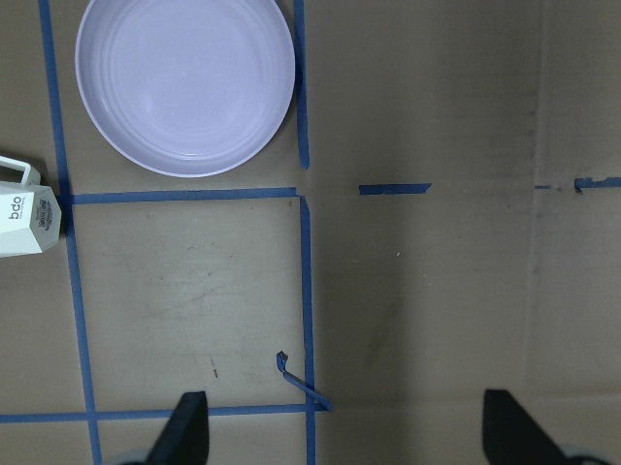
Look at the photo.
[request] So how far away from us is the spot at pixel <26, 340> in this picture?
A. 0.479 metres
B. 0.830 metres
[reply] A
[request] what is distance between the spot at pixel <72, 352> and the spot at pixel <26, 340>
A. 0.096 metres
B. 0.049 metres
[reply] B
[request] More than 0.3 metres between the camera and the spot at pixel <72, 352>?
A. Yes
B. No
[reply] A
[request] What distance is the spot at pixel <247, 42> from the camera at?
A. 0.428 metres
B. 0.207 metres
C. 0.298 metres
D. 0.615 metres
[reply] A
